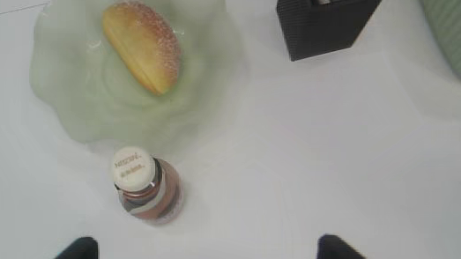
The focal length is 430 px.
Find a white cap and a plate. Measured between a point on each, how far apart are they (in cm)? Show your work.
White cap: pixel (132, 162), depth ≈ 30.7 cm
Plate: pixel (79, 75), depth ≈ 48.7 cm
Difference across the image ≈ 12.8 cm
Depth difference = 48.7 - 30.7 = 18.0 cm
Distance = √(difference across the image² + depth difference²) = √(12.8² + 18.0²) = 22.1 cm
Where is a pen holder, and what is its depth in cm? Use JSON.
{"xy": [316, 30], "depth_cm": 43.6}
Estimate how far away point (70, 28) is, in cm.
48.0
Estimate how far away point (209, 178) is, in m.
0.47
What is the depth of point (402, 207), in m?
0.45
